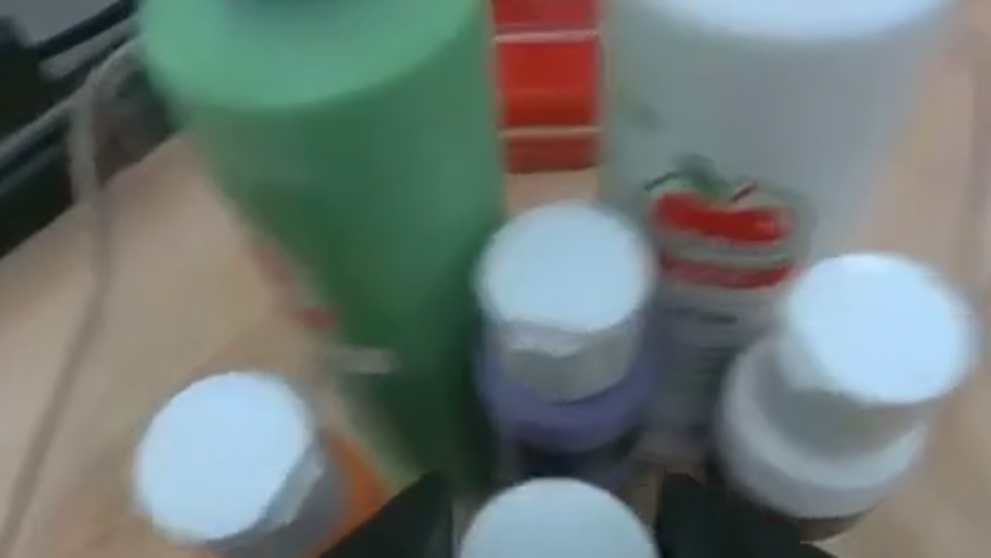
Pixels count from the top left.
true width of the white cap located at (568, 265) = 2.6 cm
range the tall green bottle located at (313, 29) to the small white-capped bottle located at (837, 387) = 8.6 cm
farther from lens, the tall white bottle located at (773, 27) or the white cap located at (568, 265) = the white cap
